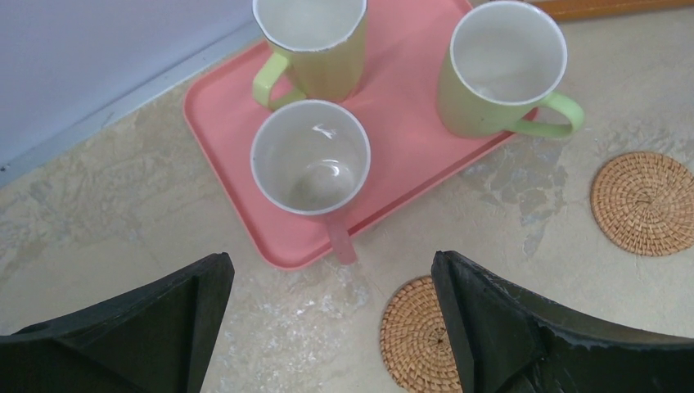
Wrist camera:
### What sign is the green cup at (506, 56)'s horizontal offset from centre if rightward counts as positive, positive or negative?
Positive

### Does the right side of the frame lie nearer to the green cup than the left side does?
Yes

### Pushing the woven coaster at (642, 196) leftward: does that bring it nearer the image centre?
Yes

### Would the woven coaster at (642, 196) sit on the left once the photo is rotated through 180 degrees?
Yes

